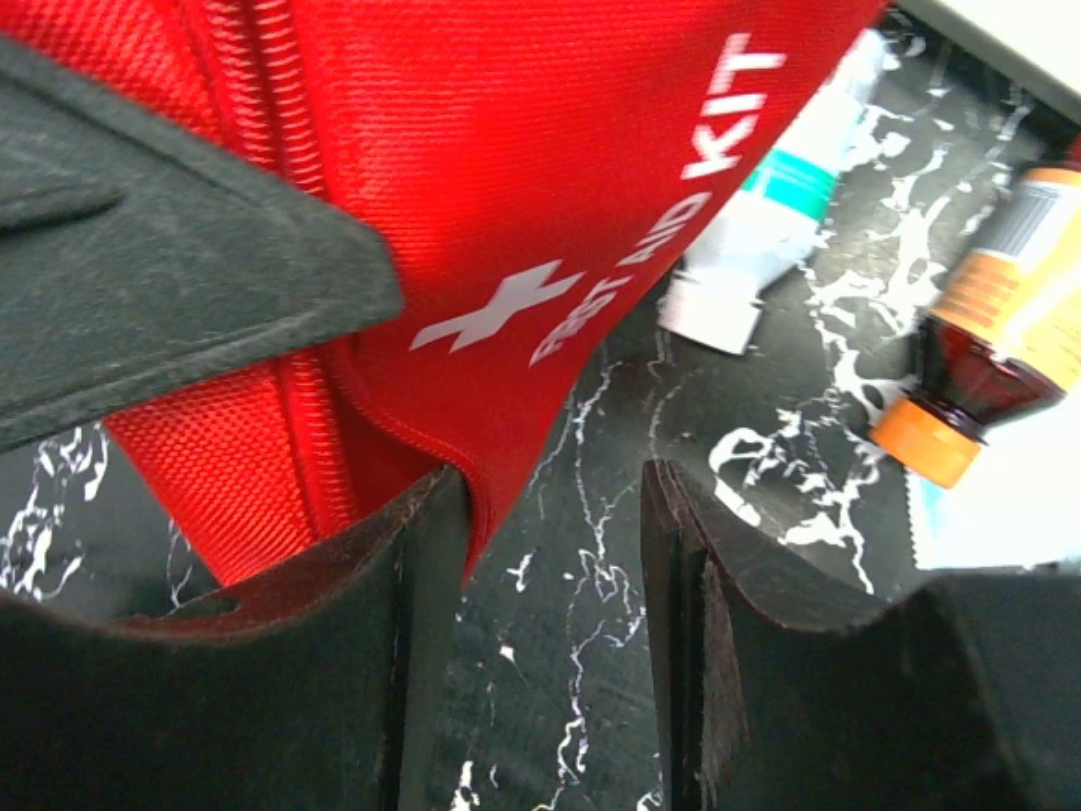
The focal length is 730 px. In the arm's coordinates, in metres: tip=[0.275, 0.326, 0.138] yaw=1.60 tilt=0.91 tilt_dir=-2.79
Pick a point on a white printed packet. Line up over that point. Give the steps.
White printed packet: pixel (1076, 484)
Spot straight below the gripper: (686, 426)
Error right in the image ≈ 0.121 m
Error up in the image ≈ -0.013 m
Image right, in the arm's axes = (cos(yaw), sin(yaw)) = (cos(1.60), sin(1.60)) = (-0.029, 1.000)
Image up, in the arm's axes = (-sin(yaw), cos(yaw)) = (-1.000, -0.029)
Move = error right × image right + error up × image up = 0.121 × (-0.029, 1.000) + (-0.013) × (-1.000, -0.029) = (0.009, 0.121) m
Target = tip + move = (0.275, 0.326) + (0.009, 0.121) = (0.284, 0.447) m
Length of the move = √(0.009² + 0.121²) = 0.121 m
Lined up before moving (within 0.02 m)? 0.121 ≥ 0.02, so no
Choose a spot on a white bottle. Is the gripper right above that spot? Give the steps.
White bottle: pixel (763, 234)
Spot straight below the gripper: (686, 426)
Error right in the image ≈ 0.031 m
Error up in the image ≈ 0.060 m
Image right, in the arm's axes = (cos(yaw), sin(yaw)) = (cos(1.60), sin(1.60)) = (-0.029, 1.000)
Image up, in the arm's axes = (-sin(yaw), cos(yaw)) = (-1.000, -0.029)
Move = error right × image right + error up × image up = 0.031 × (-0.029, 1.000) + 0.060 × (-1.000, -0.029) = (-0.061, 0.029) m
Target = tip + move = (0.275, 0.326) + (-0.061, 0.029) = (0.214, 0.355) m
Length of the move = √((-0.061)² + 0.029²) = 0.068 m
Lined up (within 0.02 m)? 0.068 ≥ 0.02, so no
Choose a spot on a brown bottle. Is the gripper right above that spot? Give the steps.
Brown bottle: pixel (1063, 263)
Spot straight below the gripper: (686, 426)
Error right in the image ≈ 0.106 m
Error up in the image ≈ 0.049 m
Image right, in the arm's axes = (cos(yaw), sin(yaw)) = (cos(1.60), sin(1.60)) = (-0.029, 1.000)
Image up, in the arm's axes = (-sin(yaw), cos(yaw)) = (-1.000, -0.029)
Move = error right × image right + error up × image up = 0.106 × (-0.029, 1.000) + 0.049 × (-1.000, -0.029) = (-0.052, 0.105) m
Target = tip + move = (0.275, 0.326) + (-0.052, 0.105) = (0.223, 0.431) m
Length of the move = √((-0.052)² + 0.105²) = 0.117 m
Lined up (within 0.02 m)? 0.117 ≥ 0.02, so no
